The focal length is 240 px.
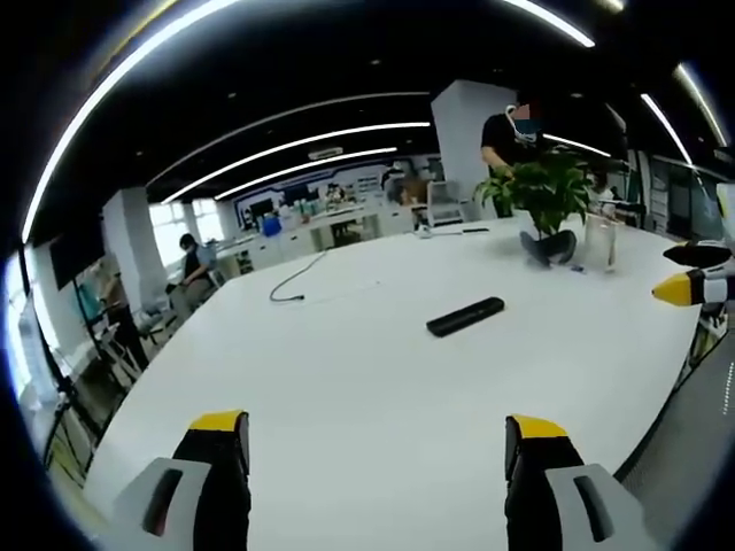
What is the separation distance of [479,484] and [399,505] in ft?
0.239

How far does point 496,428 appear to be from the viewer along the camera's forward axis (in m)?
0.205

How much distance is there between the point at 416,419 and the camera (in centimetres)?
24.3

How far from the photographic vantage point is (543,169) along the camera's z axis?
49.6 cm

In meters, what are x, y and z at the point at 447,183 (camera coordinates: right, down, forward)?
(0.876, -1.504, 2.855)

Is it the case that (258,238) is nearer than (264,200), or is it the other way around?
(258,238)

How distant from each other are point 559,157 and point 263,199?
5.697 meters

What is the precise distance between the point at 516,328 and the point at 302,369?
13.71 inches

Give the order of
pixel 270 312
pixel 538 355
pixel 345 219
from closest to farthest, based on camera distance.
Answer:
pixel 538 355 < pixel 270 312 < pixel 345 219

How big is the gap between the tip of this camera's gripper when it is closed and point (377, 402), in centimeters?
17.3

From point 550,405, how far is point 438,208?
2.944 metres

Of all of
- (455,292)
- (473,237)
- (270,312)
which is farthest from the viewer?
(473,237)

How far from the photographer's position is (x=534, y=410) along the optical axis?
208 millimetres

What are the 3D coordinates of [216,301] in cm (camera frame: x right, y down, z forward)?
(-64.6, 1.4, 80.1)

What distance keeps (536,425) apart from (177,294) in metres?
2.702

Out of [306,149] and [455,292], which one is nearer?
[455,292]

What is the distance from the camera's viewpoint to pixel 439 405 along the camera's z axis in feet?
0.835

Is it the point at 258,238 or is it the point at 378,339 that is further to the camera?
the point at 258,238

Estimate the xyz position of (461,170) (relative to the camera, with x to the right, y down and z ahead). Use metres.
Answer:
(1.163, -1.838, 3.030)

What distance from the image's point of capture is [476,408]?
238mm

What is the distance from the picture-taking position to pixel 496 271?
1.848 feet

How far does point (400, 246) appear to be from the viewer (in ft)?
3.126

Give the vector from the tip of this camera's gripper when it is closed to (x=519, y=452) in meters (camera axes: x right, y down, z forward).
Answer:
(0.055, 0.008, -0.057)

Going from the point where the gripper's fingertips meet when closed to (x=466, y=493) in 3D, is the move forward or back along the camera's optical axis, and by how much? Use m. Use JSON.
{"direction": "forward", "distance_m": 0.027}

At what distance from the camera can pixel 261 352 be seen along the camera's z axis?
42.2 centimetres

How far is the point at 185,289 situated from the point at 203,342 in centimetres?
205.0

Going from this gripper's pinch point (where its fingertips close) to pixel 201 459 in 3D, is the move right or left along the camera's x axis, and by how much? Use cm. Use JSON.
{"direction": "left", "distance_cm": 6.1}
